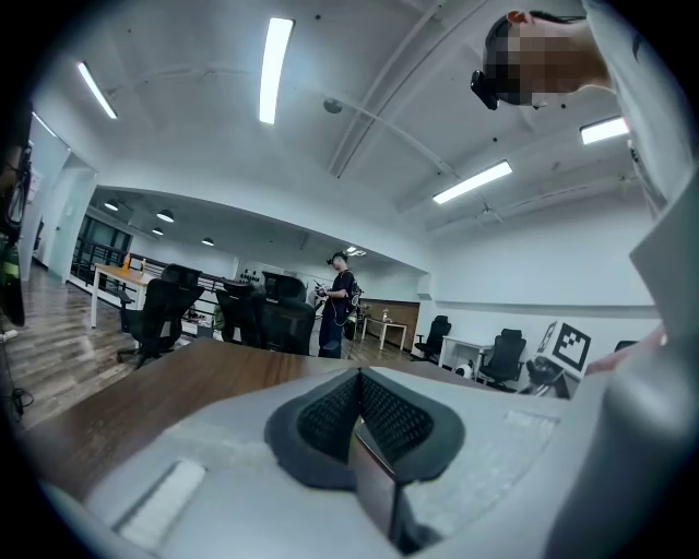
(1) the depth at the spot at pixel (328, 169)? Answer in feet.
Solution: 9.1
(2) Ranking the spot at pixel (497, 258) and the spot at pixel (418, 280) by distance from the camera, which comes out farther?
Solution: spot at pixel (418, 280)
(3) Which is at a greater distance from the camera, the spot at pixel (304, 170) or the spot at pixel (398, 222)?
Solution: spot at pixel (398, 222)
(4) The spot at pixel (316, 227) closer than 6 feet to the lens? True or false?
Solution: false
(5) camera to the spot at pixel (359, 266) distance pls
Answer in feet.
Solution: 22.6
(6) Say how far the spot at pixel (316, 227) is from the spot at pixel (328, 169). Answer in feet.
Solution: 4.1
